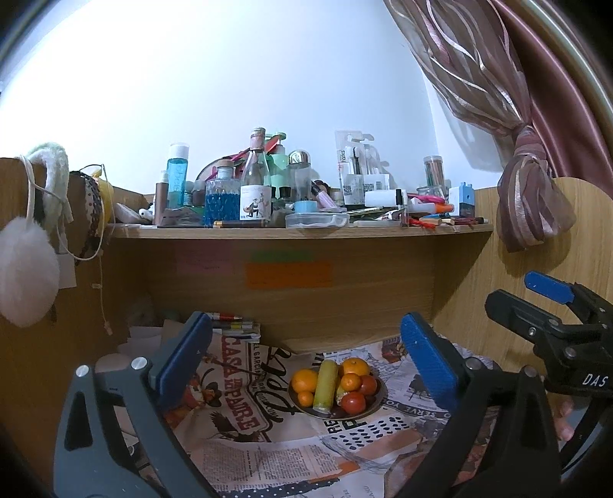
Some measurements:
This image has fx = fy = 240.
How far off is the surface at (146, 155) from whoever took this picture (mm)? Tell me briefly.
Answer: Roughly 475 mm from the viewpoint.
Find out if the surface at (465, 318) is farther than 1000 mm from the camera
Answer: no
Measure the straight-line distance from the surface at (121, 140) to the surface at (176, 275). Measure in mm. Tell me briefly.
Answer: Straight line: 421 mm.
Order the surface at (441, 344) and the surface at (176, 275) by distance to the camera: which is closest? Tell me briefly.
Answer: The surface at (441, 344), by the look of it.
Need to know if the surface at (135, 347) is further from the camera than the surface at (121, 140).
Answer: no
What is the depth value of the surface at (256, 76) (mm)? Tell me briefly.
Answer: It's 512 mm away.
